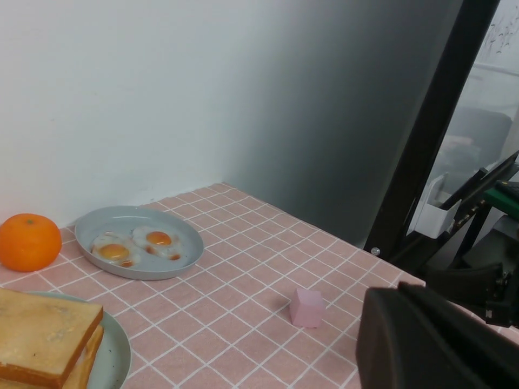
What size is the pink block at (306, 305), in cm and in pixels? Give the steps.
Real span ≈ 4.9 cm
Opposite edges: (303, 327), (310, 290)
Span in the image = √((310 - 303)² + (327 - 290)²) = 38 px
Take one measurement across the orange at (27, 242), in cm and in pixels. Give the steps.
Real span ≈ 7.3 cm
Opposite edges: (27, 213), (27, 271)
Span in the image = 271 - 213 = 58 px
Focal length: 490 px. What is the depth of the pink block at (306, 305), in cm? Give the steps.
Distance = focal length · real span / span in the image = 490 · 4.9 / 38 = 63.2 cm
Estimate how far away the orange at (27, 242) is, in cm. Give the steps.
Distance = focal length · real span / span in the image = 490 · 7.3 / 58 = 61.7 cm
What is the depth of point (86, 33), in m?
0.640
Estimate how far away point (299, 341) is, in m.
0.637
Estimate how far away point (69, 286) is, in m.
0.633
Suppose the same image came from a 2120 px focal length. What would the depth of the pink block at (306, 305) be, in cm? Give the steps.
Distance = focal length · real span / span in the image = 2120 · 4.9 / 38 = 273.4 cm
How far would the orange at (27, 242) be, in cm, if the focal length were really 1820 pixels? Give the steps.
Distance = focal length · real span / span in the image = 1820 · 7.3 / 58 = 229.1 cm
